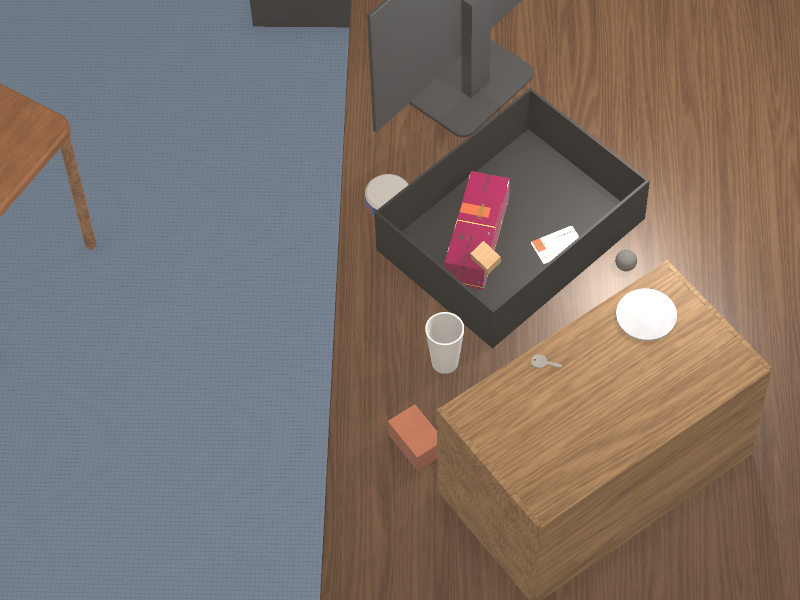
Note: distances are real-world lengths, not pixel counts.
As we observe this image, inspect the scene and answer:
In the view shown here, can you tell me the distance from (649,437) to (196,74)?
90.99 inches

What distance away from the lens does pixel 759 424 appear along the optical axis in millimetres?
3807

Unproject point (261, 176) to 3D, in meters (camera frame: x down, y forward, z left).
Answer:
(-0.298, 5.283, 0.334)

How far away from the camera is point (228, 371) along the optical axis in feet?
16.36

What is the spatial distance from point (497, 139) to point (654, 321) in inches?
25.47

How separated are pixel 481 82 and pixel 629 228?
0.42m

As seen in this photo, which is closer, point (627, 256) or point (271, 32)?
point (627, 256)

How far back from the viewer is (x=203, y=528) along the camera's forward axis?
4773mm

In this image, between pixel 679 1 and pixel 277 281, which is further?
pixel 277 281

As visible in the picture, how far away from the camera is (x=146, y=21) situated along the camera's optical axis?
5.55 m

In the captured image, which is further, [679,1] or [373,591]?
[679,1]

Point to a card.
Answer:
(554,243)

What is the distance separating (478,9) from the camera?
4.00m

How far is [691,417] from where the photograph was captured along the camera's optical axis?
11.470 feet

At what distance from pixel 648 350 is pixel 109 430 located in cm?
172.3

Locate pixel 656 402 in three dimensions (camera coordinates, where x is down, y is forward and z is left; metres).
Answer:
(0.164, 3.513, -0.411)

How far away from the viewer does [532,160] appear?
13.522 feet

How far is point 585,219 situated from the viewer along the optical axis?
404.6 cm
